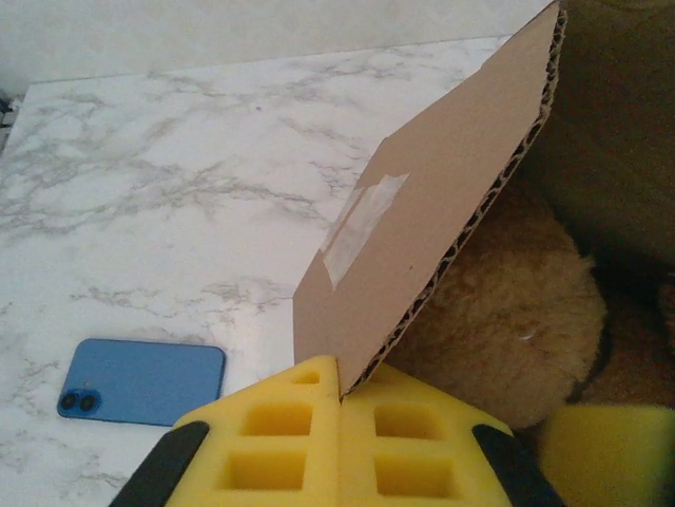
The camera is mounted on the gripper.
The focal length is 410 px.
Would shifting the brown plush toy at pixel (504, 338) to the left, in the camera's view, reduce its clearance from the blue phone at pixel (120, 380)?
yes

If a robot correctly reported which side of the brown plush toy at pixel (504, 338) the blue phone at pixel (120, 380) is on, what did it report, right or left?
left

